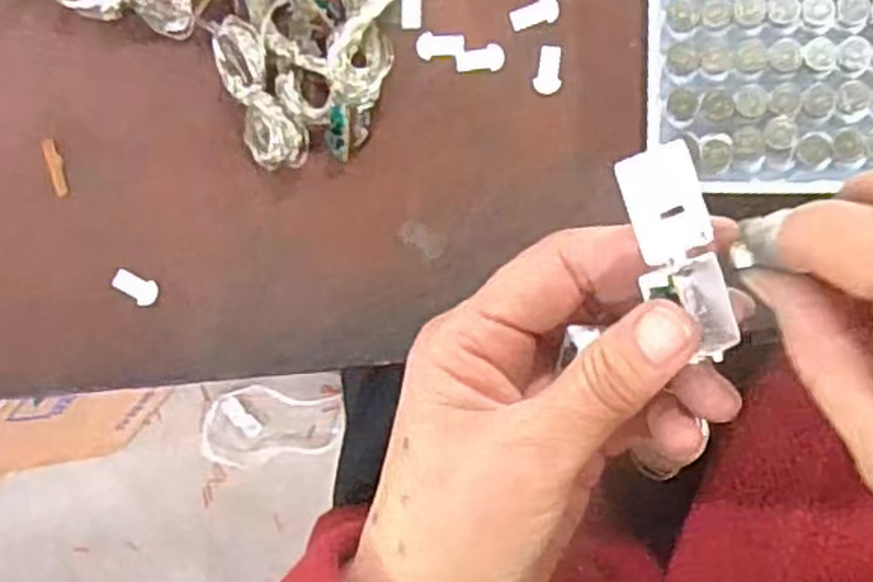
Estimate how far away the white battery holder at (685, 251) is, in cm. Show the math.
Endpoints: (648, 148), (705, 361)
Real size: about 5.7 cm
Size in pixels = sqrt((705 - 648)^2 + (361 - 148)^2) = 220 px
Focal length: about 860 px
Distance = focal length * real size / size in pixels = 860 * 5.7 / 220 = 22.3 cm
